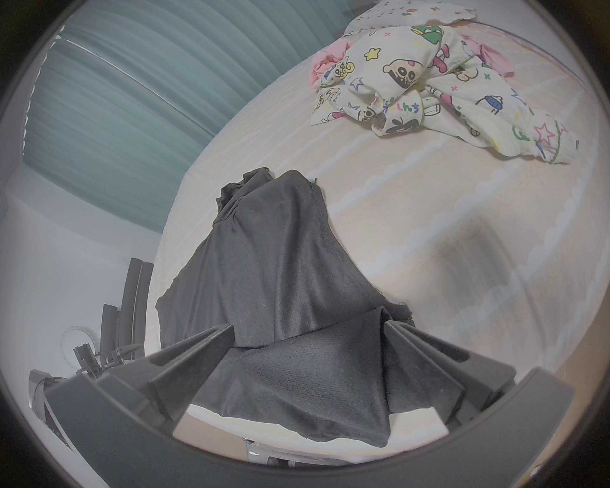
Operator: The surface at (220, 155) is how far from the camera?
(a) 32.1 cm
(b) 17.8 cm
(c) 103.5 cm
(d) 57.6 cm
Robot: d
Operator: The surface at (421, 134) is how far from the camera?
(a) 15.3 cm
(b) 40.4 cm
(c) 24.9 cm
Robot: a
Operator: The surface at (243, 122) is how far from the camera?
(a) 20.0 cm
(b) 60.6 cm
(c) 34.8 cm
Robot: b
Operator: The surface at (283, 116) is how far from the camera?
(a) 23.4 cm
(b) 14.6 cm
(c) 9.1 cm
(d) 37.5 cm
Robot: d
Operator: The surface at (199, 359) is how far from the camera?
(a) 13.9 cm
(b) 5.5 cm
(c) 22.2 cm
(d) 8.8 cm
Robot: b
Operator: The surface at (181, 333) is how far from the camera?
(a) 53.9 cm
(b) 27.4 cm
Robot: b
